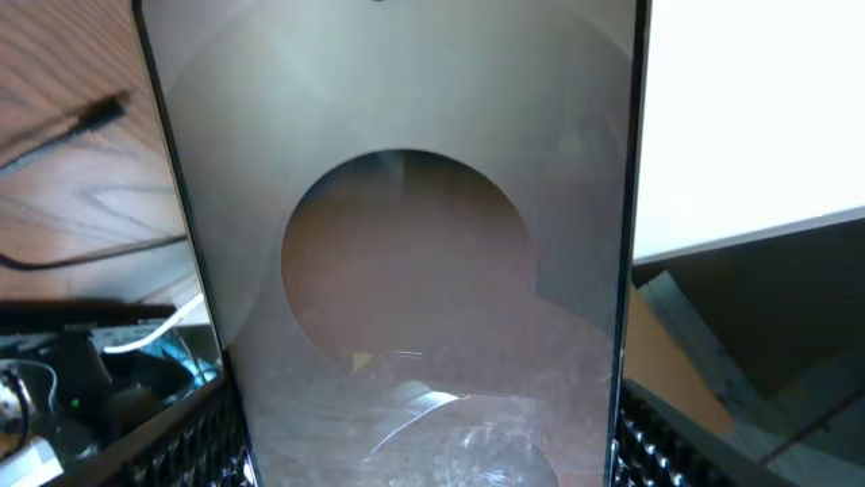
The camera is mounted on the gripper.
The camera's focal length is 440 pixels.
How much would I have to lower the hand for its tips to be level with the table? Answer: 0.220 m
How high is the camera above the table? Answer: 0.204 m
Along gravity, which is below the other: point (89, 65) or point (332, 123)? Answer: point (89, 65)
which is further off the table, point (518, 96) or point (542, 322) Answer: point (542, 322)
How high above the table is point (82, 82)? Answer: 0.000 m
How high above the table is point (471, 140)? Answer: 0.183 m
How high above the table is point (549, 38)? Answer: 0.178 m
